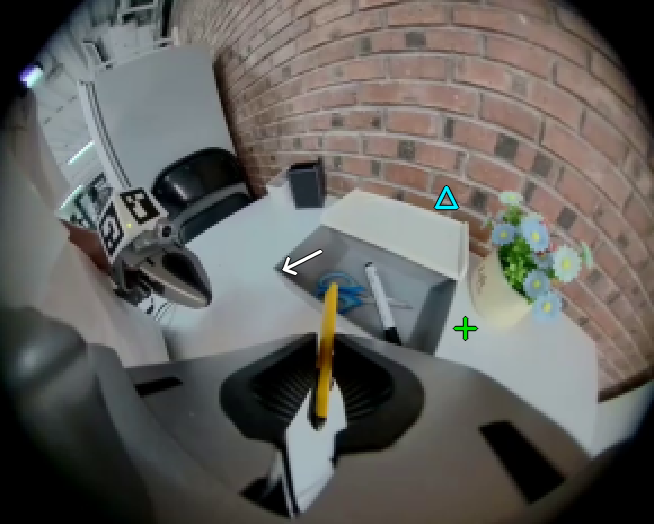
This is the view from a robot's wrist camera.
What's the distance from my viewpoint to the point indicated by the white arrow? 24.5 centimetres
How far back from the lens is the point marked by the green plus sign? 18.4 centimetres
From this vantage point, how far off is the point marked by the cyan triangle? 27.5 centimetres
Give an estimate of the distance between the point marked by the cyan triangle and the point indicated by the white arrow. 36.9 centimetres
